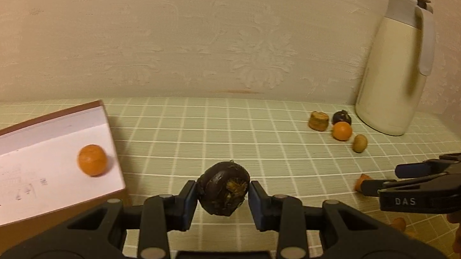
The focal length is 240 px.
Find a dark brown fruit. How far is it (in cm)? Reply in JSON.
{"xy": [223, 188], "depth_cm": 13.5}
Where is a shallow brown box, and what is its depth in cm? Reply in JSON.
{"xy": [51, 143], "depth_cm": 30.6}
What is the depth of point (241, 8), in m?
0.388
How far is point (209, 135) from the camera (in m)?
0.357
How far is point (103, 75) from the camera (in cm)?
43.7
